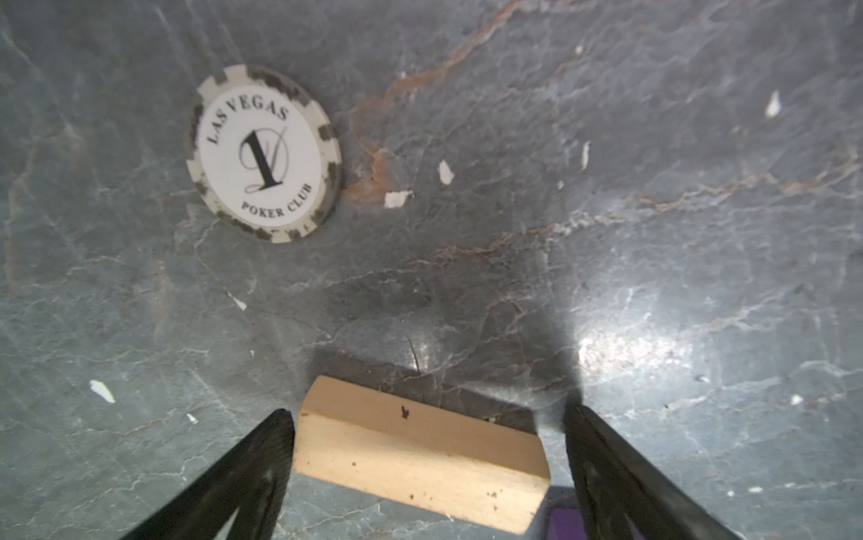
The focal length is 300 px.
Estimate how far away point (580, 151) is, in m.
0.072
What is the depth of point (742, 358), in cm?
8.5
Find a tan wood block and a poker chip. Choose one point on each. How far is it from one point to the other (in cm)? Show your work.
Tan wood block: at (384, 445), depth ≈ 8.8 cm
Poker chip: at (262, 143), depth ≈ 7.5 cm
Difference in the image plane ≈ 8.3 cm
Depth difference = 8.8 - 7.5 = 1.3 cm
Straight-line distance = √(difference in the image plane² + depth difference²) = √(8.3² + 1.3²) = 8.4 cm
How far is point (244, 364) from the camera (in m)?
0.101
